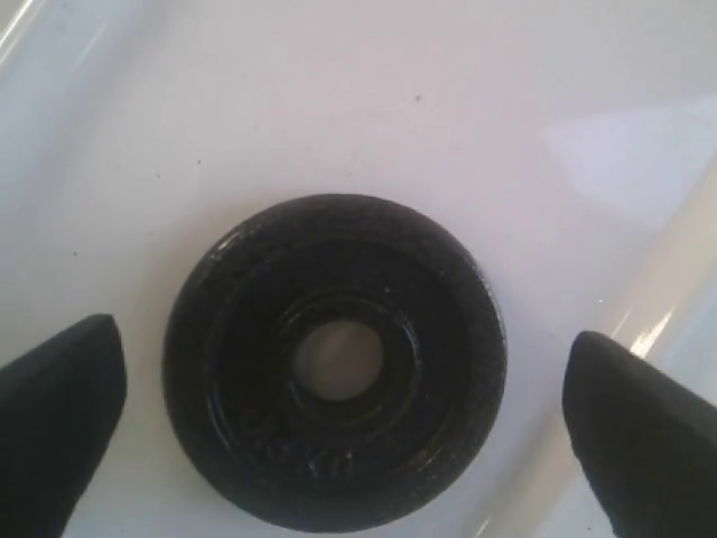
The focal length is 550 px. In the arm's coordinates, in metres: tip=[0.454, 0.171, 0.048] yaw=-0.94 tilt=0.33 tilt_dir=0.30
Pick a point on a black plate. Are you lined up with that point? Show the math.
Black plate: at (334, 361)
Going straight down, the gripper lands at: (342, 357)
Offset right in the image: about -0.002 m
Offset up in the image: about -0.001 m
Image right, in the arm's axes = (cos(yaw), sin(yaw)) = (cos(-0.94), sin(-0.94)) = (0.590, -0.808)
Image up, in the arm's axes = (-sin(yaw), cos(yaw)) = (0.808, 0.590)
Move = offset right * image right + offset up * image up = -0.002 * (0.590, -0.808) + (-0.001) * (0.808, 0.590) = (-0.002, 0.001) m
Goal = tip + move = (0.454, 0.171) + (-0.002, 0.001) = (0.452, 0.172) m
Length of the move = sqrt((-0.002)^2 + 0.001^2) = 0.002 m
Lined up (within 0.02 m)? 0.002 < 0.02, so yes
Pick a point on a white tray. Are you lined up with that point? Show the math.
White tray: at (538, 101)
Going straight down, the gripper lands at: (342, 357)
Offset right in the image: about 0.055 m
Offset up in the image: about 0.072 m
Image right, in the arm's axes = (cos(yaw), sin(yaw)) = (cos(-0.94), sin(-0.94)) = (0.590, -0.808)
Image up, in the arm's axes = (-sin(yaw), cos(yaw)) = (0.808, 0.590)
Move = offset right * image right + offset up * image up = 0.055 * (0.590, -0.808) + 0.072 * (0.808, 0.590) = (0.091, -0.002) m
Goal = tip + move = (0.454, 0.171) + (0.091, -0.002) = (0.545, 0.169) m
Length of the move = sqrt(0.091^2 + (-0.002)^2) = 0.091 m
Lined up (within 0.02 m)? 0.091 >= 0.02, so no
